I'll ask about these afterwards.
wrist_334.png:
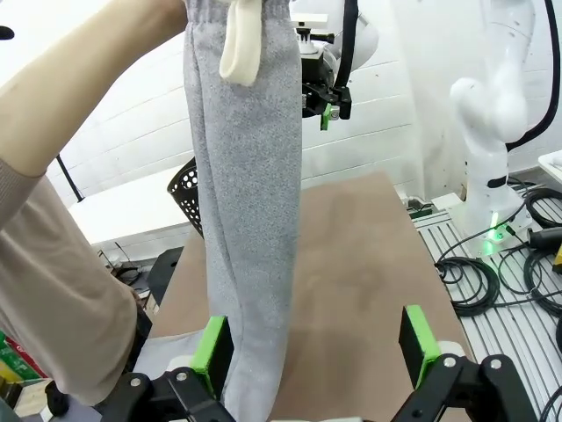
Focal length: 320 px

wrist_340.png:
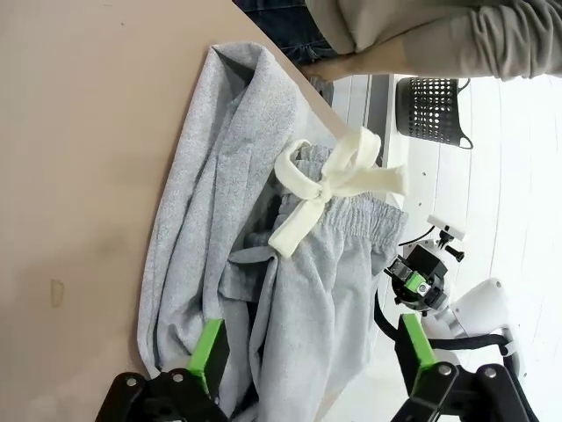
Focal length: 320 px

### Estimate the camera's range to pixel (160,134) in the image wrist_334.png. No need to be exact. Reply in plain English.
About 1.8 m from the camera.

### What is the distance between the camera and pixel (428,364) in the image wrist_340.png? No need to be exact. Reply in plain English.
Roughly 0.1 m from the viewpoint.

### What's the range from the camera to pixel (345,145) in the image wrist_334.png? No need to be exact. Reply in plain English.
About 1.8 m from the camera.

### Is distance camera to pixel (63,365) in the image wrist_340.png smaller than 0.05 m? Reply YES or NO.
NO.

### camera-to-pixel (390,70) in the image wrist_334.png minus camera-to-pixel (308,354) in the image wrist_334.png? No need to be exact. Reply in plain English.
Pixel (390,70) in the image wrist_334.png sits 1.1 m further back.

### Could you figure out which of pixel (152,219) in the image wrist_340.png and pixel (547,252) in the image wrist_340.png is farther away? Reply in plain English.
That would be pixel (547,252) in the image wrist_340.png.

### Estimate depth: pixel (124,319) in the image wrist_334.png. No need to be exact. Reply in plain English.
0.6 m, roughly.

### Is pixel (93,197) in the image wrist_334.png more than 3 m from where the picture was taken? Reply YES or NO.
NO.

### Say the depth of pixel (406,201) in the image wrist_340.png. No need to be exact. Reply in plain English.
Roughly 1.7 m.

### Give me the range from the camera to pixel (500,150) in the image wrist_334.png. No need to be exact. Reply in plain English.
The camera is 0.6 m from pixel (500,150) in the image wrist_334.png.

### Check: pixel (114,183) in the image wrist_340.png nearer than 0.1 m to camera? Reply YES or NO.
NO.

